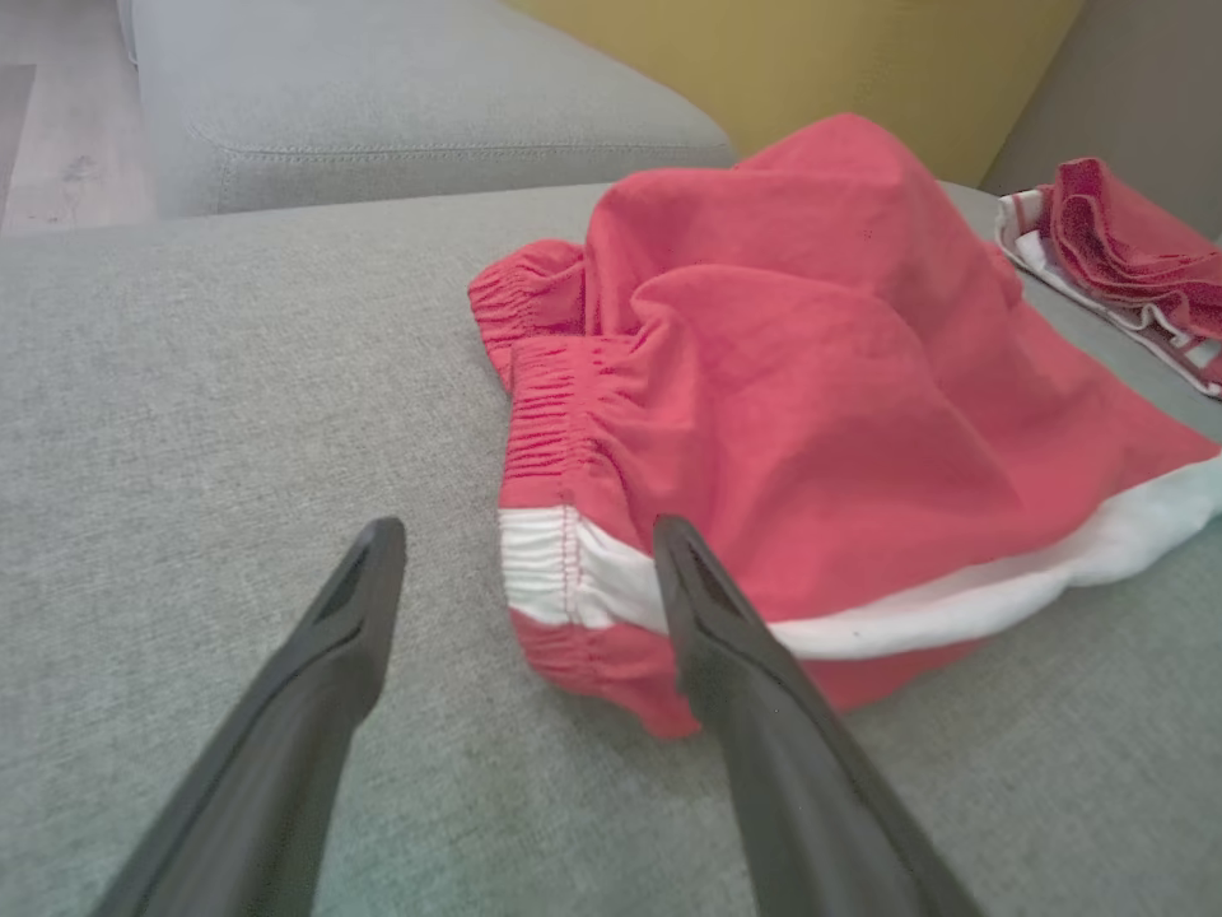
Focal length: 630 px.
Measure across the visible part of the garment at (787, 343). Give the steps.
Physical size: about 13.6 cm
Opposite edges: (703, 171), (944, 664)
Apparent size = sqrt((944 - 703)^2 + (664 - 171)^2) = 549 px
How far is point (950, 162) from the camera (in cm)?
69.0
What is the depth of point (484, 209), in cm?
31.4
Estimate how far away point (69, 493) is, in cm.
14.7
